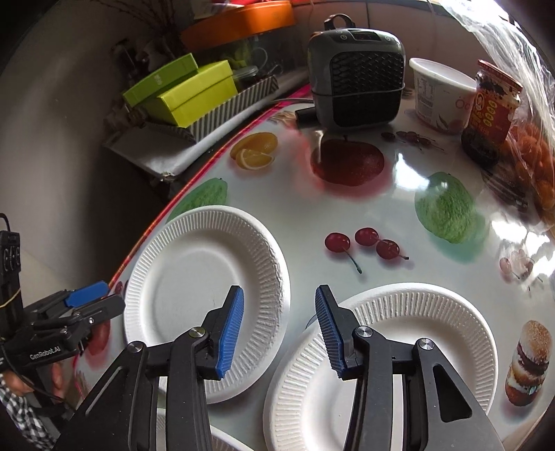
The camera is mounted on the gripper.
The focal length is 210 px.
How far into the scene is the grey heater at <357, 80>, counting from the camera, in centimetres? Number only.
16.9
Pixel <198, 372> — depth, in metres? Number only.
0.060
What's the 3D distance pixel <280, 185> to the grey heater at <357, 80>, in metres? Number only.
0.146
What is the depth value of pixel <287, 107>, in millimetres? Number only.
311
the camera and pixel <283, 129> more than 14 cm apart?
Yes.
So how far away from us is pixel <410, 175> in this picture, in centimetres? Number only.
18.6
